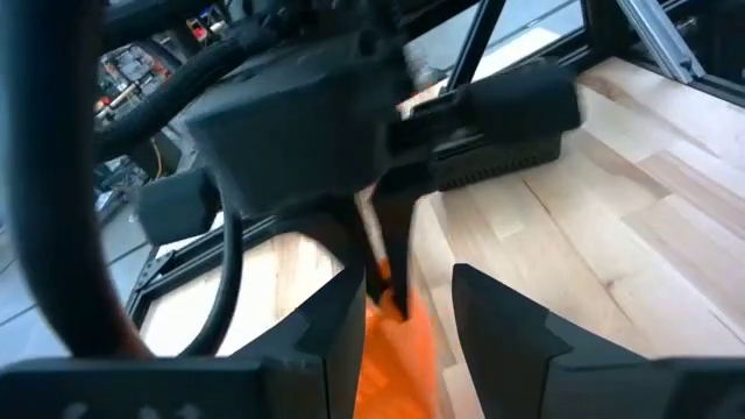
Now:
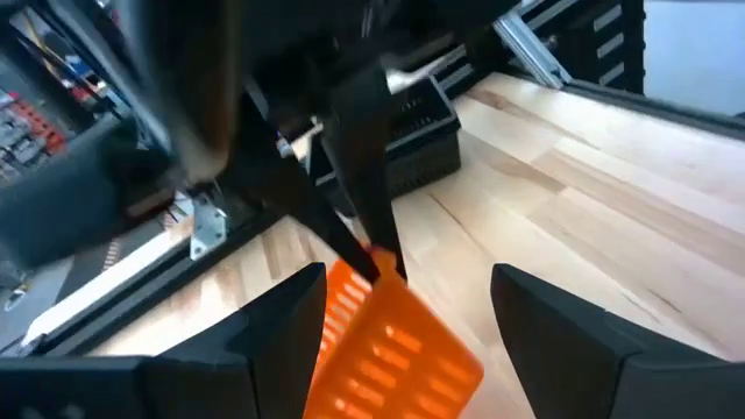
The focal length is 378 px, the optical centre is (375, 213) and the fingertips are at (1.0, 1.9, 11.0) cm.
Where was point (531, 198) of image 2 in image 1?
[630, 199]
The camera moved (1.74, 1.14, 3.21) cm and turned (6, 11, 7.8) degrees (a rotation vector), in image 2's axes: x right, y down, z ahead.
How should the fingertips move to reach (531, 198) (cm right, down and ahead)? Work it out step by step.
Same point in image 1: (630, 199)
Lens distortion: small
With the camera's turn undone = (630, 199) rotated by (-6, -11, -7.8) degrees = (534, 212)
Parallax in y = 212 - 198 = 14 px
Pixels from centre = 212 - 213 = -1 px
Depth = (focal length * move down - pixels from centre * move ahead) / parallax = (378 * 1.14 - (-1) * 3.21) / 14 = (430.92 - (-3.21)) / 14 = 434.13 / 14 = 31.0 cm
Right of the camera = (x - centre x) * depth / focal length = (531 - 375) * 31.0 / 378 = 12.8 cm
Down from the camera = (y - centre y) * depth / focal length = (198 - 213) * 31.0 / 378 = -1.2 cm
Offset = (right, down, depth) - fingertips = (12.8, -1.2, 31.0) - (1.0, 1.9, 11.0) = (11.8, -3.1, 20.0) cm
Between the fingers? no
